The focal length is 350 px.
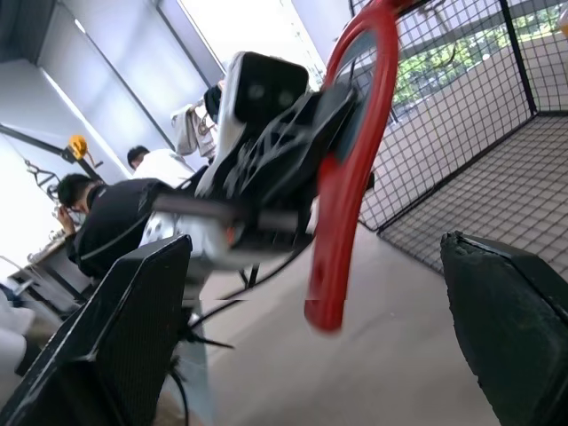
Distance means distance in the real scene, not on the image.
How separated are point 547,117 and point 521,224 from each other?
0.18 m

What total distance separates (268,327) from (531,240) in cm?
25.5

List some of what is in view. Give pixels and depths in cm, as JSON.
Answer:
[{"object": "red bottle opener", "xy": [343, 194], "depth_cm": 9.8}]

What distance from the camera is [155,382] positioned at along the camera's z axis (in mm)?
73

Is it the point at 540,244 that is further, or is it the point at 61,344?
the point at 540,244

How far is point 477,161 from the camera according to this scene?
1.328 feet

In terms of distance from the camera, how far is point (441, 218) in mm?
360

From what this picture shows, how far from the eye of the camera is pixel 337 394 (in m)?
0.26

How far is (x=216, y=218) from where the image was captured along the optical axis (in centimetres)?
15.5

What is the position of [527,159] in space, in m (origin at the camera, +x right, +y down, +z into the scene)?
(0.256, -0.056, 0.358)

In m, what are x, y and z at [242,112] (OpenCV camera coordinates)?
(-0.021, -0.058, 0.202)

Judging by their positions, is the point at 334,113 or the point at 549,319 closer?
the point at 549,319

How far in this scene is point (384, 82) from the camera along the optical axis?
9.7cm

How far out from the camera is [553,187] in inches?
12.06

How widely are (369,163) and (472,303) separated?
4.4 cm

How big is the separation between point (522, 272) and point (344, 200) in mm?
45

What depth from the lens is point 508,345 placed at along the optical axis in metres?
0.07

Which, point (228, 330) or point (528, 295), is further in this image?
point (228, 330)
